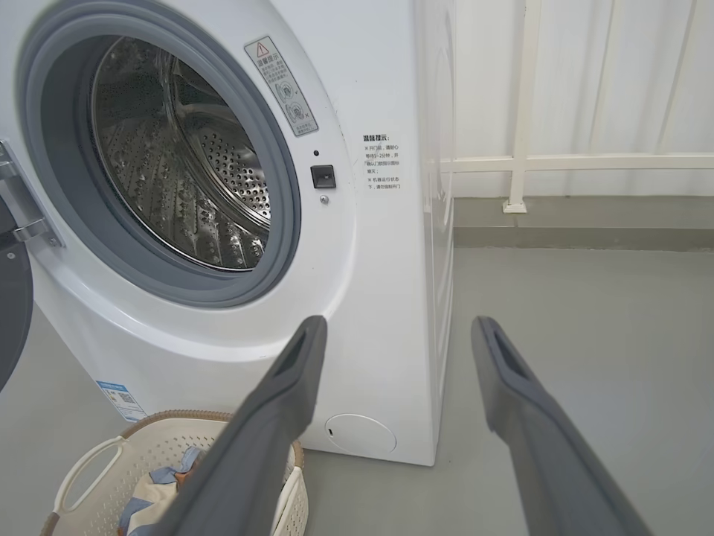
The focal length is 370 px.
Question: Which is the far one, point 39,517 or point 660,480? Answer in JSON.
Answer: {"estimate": "point 39,517"}

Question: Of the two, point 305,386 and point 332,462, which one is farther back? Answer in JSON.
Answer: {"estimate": "point 332,462"}

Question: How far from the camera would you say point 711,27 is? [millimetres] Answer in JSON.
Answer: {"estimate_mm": 766}

